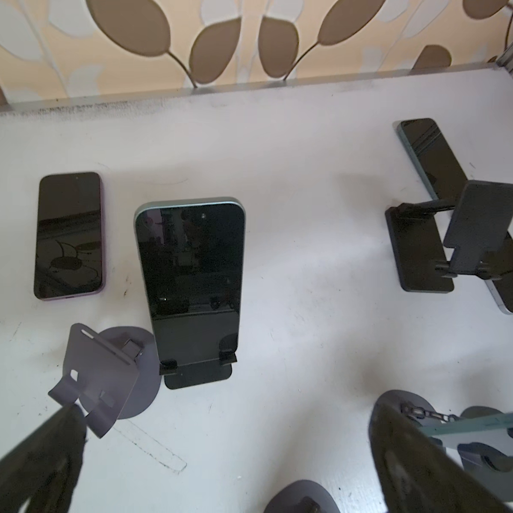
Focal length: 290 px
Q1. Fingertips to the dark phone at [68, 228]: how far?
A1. approx. 31.1 cm

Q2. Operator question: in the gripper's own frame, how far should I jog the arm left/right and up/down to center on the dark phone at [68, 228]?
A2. 18.6 cm to the left, 3.7 cm down

